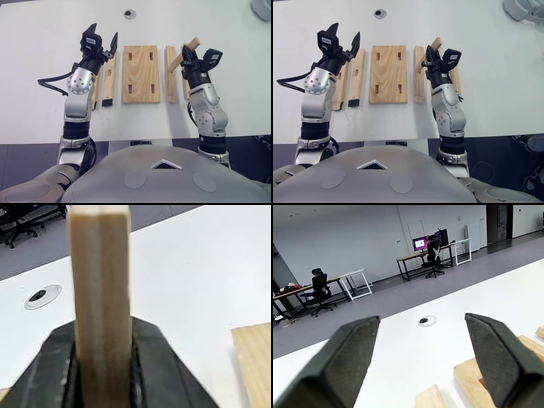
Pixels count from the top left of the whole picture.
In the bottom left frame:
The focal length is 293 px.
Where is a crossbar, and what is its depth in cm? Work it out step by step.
Pixel: (99, 329)
Endpoints: (75, 349), (132, 346)
Span in pixels = √((132 - 75)² + (349 - 346)²) = 57 px
Actual span ≈ 1.3 cm
Depth = focal length · actual span / span in pixels = 293 · 1.3 / 57 = 6.7 cm
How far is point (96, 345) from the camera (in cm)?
7.0
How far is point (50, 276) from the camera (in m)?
0.454
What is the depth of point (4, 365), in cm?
31.2
